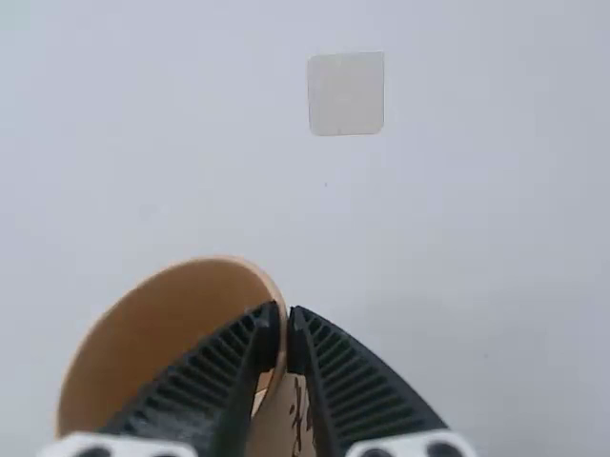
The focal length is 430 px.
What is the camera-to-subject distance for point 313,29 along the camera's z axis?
325 mm

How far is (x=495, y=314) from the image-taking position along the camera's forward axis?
384 mm

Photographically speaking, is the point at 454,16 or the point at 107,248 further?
the point at 107,248

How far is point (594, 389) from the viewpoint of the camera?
0.392m

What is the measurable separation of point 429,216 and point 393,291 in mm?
77

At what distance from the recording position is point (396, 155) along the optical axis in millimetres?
350

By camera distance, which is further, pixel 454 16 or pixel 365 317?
pixel 365 317

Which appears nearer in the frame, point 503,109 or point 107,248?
point 503,109

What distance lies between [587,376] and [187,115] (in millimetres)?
421

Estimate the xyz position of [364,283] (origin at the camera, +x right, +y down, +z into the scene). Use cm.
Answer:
(4.6, 4.9, 39.1)

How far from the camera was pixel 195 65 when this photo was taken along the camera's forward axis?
13.55 inches

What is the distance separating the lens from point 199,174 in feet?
1.226

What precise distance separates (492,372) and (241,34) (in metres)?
0.364

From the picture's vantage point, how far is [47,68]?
0.366m

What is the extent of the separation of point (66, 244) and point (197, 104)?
0.190 meters

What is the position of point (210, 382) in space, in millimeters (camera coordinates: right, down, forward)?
(-22, 33, 92)

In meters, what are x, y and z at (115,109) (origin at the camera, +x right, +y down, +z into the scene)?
(-0.169, -0.102, 0.369)

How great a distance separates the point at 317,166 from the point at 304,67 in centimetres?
7.8

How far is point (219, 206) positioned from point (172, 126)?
0.255 feet

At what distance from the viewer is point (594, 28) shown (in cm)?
30.4

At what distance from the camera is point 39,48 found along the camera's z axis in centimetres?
36.2
